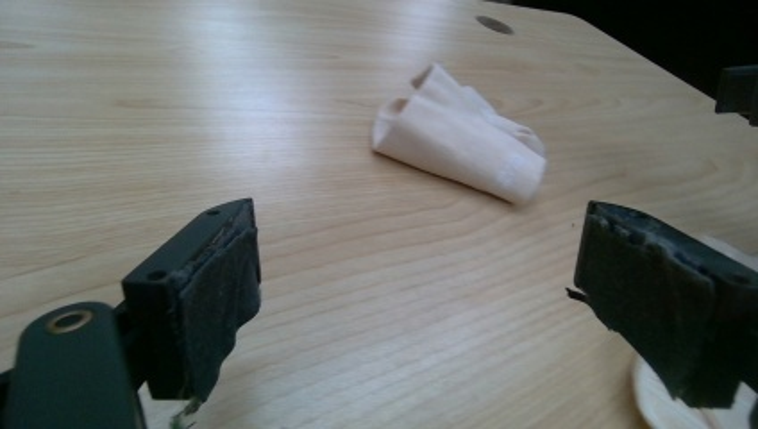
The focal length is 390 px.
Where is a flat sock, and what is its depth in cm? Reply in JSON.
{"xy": [656, 403], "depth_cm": 14.3}
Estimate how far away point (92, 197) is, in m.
0.14
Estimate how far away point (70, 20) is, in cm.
22.1
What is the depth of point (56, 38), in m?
0.21
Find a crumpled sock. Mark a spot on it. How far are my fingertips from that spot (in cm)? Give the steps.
Where the fingertips would meet: at (414, 236), depth ≈ 11.2 cm
Crumpled sock: at (456, 134), depth ≈ 19.9 cm
Ahead = object depth - fingertip depth = 19.9 - 11.2 = 8.7 cm
Right of the fingertips ≈ 3.0 cm
Down from the fingertips ≈ -4.7 cm
Total distance = √(ahead² + right² + down²) = √(8.7² + 3.0² + (-4.7)²) = 10.3 cm
